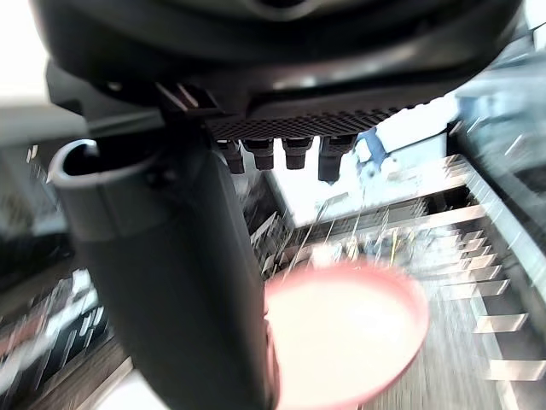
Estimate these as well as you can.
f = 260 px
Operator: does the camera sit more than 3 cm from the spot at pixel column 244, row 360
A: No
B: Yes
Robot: B
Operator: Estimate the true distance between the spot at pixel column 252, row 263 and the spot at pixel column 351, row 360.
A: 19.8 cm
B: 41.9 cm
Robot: A
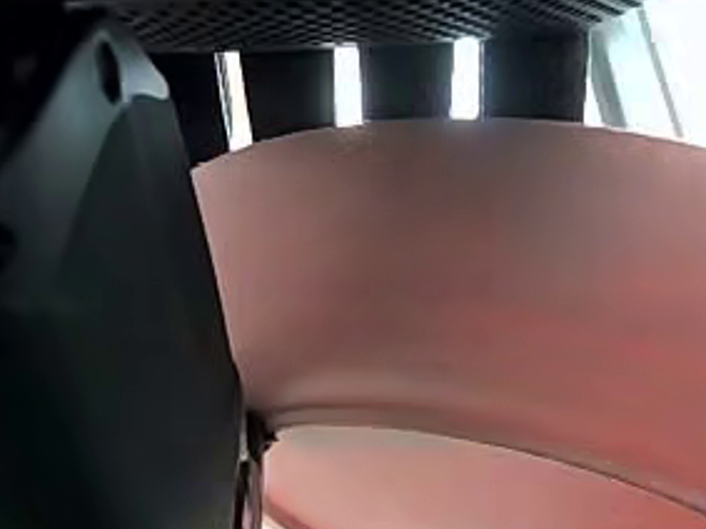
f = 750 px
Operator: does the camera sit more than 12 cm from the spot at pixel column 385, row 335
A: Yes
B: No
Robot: B
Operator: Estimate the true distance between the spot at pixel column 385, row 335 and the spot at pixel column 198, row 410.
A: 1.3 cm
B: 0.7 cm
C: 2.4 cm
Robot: C
